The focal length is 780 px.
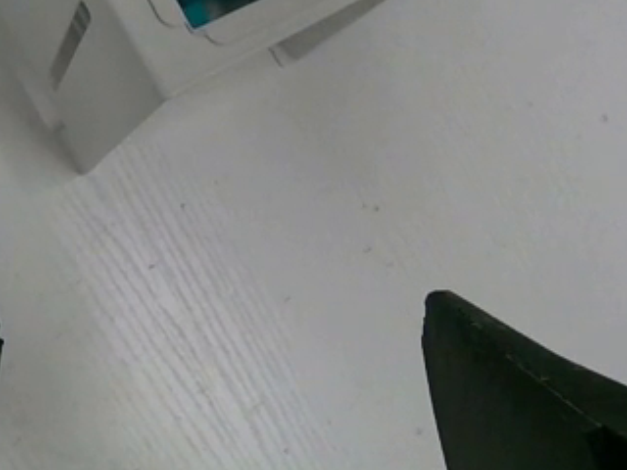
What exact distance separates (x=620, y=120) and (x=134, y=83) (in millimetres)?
305

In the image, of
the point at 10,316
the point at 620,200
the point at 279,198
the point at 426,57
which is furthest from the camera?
the point at 620,200

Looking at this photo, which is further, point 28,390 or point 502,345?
point 28,390

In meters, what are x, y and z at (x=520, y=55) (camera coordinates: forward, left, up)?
(0.393, -0.102, 0.089)

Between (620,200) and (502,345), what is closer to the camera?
(502,345)

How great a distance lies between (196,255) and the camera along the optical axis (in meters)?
0.317

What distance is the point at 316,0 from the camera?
0.200m

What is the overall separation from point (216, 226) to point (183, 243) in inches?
0.64

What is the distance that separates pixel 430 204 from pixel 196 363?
13.1 centimetres

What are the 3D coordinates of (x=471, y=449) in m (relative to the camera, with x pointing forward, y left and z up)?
(0.123, -0.024, -0.033)

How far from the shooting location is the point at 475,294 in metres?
0.372

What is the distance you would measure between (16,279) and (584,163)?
0.282 metres

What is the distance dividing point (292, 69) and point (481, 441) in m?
0.247

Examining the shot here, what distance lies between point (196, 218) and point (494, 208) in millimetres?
148

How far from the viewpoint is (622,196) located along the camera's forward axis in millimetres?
415

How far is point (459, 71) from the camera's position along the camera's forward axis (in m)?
0.377

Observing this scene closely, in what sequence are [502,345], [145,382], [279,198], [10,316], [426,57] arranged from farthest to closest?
1. [426,57]
2. [279,198]
3. [145,382]
4. [10,316]
5. [502,345]

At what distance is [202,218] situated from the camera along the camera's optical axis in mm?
318

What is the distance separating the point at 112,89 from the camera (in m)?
0.208

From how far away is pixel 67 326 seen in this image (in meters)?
0.293

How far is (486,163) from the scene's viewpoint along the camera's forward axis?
380 millimetres

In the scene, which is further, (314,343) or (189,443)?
(314,343)

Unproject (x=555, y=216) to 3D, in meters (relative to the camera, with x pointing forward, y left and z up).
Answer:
(0.396, -0.119, 0.010)
